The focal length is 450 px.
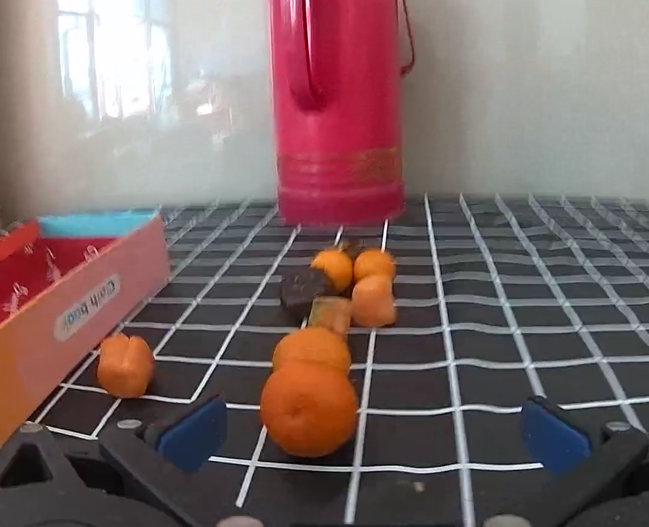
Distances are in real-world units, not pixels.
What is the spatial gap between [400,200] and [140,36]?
44.8cm

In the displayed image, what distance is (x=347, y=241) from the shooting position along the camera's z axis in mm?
430

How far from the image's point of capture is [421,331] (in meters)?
0.27

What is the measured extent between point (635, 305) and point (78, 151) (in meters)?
0.75

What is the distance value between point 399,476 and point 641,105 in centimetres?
60.0

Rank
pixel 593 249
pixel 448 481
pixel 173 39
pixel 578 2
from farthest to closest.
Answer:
pixel 173 39 → pixel 578 2 → pixel 593 249 → pixel 448 481

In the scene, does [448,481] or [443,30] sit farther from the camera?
[443,30]

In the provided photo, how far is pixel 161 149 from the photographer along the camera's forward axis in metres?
0.61

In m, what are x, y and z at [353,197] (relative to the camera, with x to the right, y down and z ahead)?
(0.029, -0.068, 0.459)

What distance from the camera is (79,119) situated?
2.020 ft

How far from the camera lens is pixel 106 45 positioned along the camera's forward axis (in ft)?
1.87

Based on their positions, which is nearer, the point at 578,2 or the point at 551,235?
the point at 551,235

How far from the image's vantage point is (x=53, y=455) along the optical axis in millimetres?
70

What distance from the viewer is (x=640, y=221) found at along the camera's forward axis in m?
0.44

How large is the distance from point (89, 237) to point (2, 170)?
49.2 centimetres

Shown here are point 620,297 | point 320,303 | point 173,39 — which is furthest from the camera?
point 173,39

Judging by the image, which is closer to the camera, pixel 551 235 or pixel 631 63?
pixel 551 235

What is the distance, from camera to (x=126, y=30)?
559mm

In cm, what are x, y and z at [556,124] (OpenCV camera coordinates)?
(30.0, -19.0, 52.1)

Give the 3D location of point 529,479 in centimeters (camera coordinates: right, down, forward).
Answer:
(8.2, 8.8, 15.5)

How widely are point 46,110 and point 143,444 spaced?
74.9cm

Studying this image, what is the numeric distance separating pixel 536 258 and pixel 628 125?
32.9cm

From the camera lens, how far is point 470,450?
0.18 metres
